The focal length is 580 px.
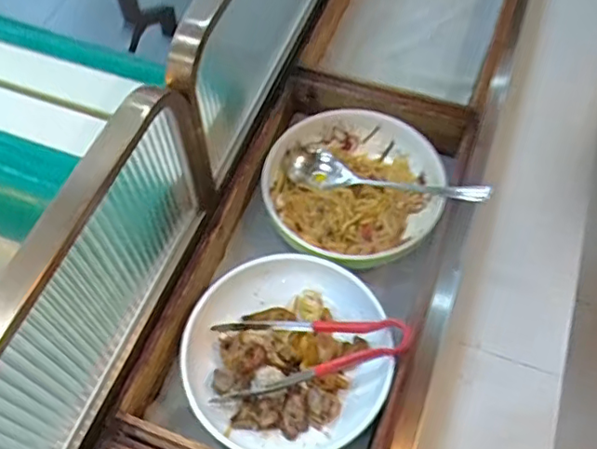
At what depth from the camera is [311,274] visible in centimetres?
74.1

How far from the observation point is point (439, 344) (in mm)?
890

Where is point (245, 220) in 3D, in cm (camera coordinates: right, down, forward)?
(-7.3, -0.6, 80.8)

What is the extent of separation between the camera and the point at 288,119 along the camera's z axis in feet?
3.187

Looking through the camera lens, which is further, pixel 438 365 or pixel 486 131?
pixel 486 131

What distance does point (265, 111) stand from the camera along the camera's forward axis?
32.79 inches

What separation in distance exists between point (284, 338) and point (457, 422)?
32.5 cm

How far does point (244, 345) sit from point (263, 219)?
184mm

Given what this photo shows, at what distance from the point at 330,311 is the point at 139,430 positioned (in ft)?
0.871

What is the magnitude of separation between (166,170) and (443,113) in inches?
16.71

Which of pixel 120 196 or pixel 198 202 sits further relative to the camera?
pixel 198 202

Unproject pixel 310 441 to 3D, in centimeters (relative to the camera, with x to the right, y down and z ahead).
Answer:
(1.3, 24.8, 67.1)

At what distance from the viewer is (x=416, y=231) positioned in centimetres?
81.9

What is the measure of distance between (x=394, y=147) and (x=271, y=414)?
427 mm

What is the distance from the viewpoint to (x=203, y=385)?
0.698m

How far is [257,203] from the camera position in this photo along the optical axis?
2.678 ft

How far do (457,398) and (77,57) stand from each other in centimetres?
74.6

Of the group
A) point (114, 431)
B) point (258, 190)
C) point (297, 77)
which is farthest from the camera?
point (297, 77)

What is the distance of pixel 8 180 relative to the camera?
75.1cm

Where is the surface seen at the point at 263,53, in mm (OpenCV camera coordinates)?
(-49, -238, 815)

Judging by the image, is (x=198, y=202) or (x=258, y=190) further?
(x=258, y=190)

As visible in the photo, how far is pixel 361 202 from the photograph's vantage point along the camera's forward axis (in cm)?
83.7

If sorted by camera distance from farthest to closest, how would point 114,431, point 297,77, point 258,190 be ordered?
point 297,77 → point 258,190 → point 114,431
